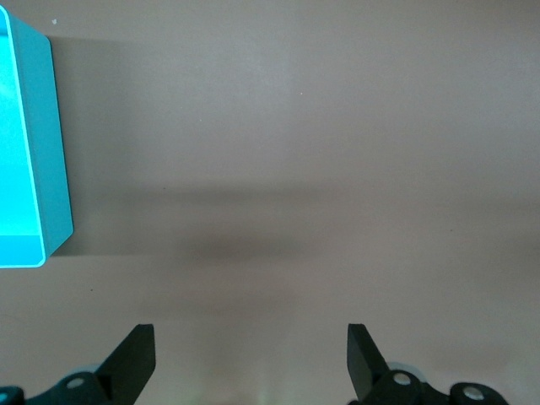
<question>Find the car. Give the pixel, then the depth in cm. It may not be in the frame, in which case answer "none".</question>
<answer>none</answer>
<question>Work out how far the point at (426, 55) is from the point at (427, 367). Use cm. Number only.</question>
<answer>61.4</answer>
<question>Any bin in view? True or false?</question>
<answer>true</answer>
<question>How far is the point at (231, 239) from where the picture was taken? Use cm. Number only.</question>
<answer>56.7</answer>
